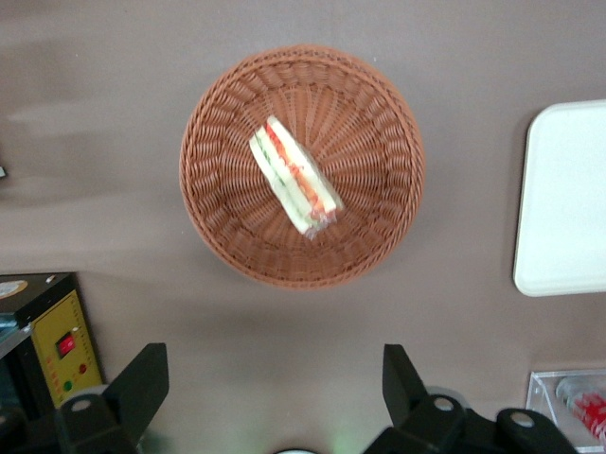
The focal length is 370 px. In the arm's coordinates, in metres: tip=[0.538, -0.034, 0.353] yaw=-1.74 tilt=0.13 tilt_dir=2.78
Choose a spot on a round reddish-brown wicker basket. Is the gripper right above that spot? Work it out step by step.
Round reddish-brown wicker basket: pixel (213, 222)
Where the gripper would land: (297, 219)
Offset right in the image ≈ -0.112 m
Offset up in the image ≈ -0.026 m
Image right, in the arm's axes = (cos(yaw), sin(yaw)) = (cos(-1.74), sin(-1.74)) = (-0.168, -0.986)
Image up, in the arm's axes = (-sin(yaw), cos(yaw)) = (0.986, -0.168)
Move = offset right · image right + offset up · image up = -0.112 · (-0.168, -0.986) + (-0.026) · (0.986, -0.168) = (-0.007, 0.115) m
Target = tip + move = (0.538, -0.034) + (-0.007, 0.115) = (0.531, 0.081) m
Distance to move = √((-0.007)² + 0.115²) = 0.115 m
Lined up (within 0.02 m)? 0.115 ≥ 0.02, so no
